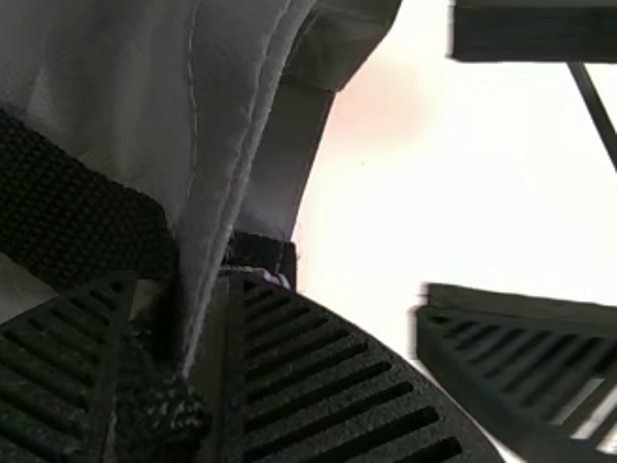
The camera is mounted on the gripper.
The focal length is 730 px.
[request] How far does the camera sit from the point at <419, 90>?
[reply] Close to 443 millimetres.
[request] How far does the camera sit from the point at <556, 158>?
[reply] Close to 486 millimetres.
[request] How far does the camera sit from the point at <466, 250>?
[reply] Close to 425 millimetres.
